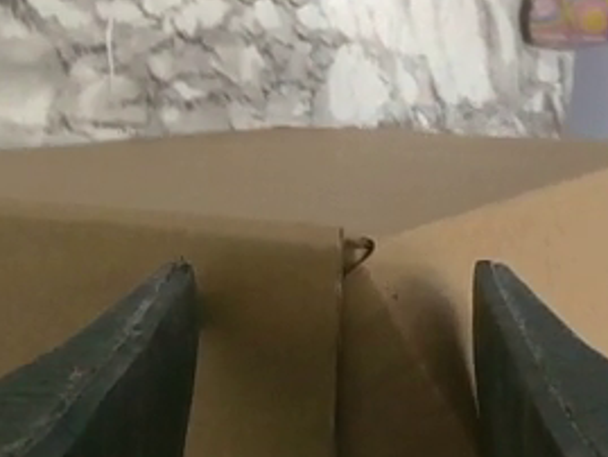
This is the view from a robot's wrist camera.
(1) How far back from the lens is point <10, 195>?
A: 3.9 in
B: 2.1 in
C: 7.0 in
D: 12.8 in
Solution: C
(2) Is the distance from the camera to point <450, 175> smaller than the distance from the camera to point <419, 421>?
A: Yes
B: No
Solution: B
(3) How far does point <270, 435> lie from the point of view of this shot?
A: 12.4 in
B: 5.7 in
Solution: B
